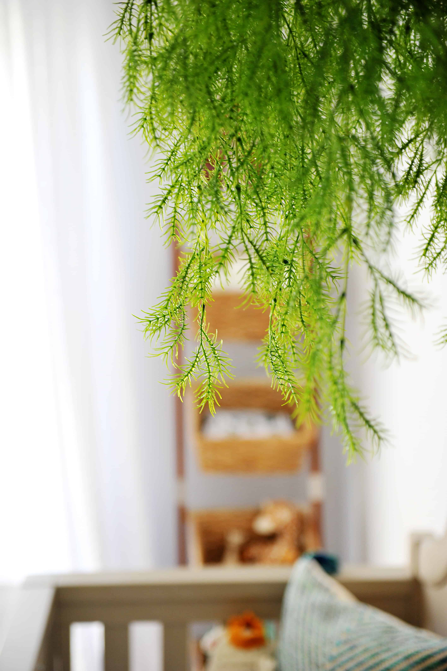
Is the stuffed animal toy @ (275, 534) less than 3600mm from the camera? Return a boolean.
true
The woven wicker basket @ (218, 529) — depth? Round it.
254cm
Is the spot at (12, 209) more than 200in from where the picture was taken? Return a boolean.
false
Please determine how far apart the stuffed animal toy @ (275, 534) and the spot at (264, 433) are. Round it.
34cm
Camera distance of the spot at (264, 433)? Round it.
239cm
